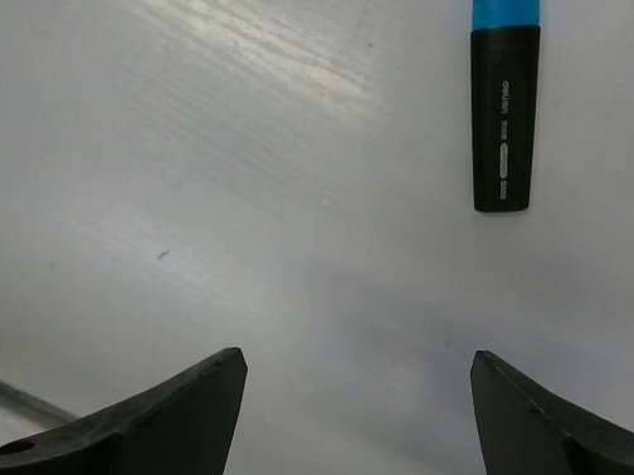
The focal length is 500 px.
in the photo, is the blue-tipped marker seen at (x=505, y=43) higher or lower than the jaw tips The blue-tipped marker seen at (x=505, y=43) is higher in the photo.
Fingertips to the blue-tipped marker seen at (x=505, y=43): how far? The blue-tipped marker is 13.9 centimetres away.
